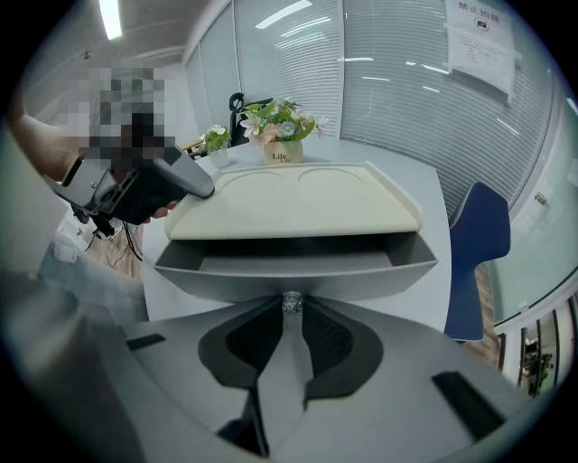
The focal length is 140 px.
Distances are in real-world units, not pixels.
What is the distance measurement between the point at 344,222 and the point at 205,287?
0.460 feet

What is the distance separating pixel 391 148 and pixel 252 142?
0.73 metres

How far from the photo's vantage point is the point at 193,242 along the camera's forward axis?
0.14 metres

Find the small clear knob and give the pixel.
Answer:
(291, 303)

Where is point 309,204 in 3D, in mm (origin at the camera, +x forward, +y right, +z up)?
(123, 16, 23)

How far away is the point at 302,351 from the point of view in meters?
0.09

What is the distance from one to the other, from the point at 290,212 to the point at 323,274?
0.06 m

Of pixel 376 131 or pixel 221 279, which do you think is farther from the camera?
pixel 376 131

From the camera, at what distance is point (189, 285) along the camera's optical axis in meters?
0.12

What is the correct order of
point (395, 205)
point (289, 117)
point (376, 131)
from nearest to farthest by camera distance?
point (395, 205) → point (289, 117) → point (376, 131)

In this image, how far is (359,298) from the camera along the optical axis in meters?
0.12

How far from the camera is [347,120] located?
0.65 metres

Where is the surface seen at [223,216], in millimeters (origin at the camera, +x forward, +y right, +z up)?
(118, -63, 12)

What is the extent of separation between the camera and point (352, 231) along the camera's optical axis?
9.9 centimetres

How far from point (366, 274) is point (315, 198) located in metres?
0.08

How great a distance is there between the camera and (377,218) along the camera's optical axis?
0.10 meters

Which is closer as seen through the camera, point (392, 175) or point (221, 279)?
point (221, 279)

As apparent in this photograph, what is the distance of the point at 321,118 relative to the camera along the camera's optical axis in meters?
0.29
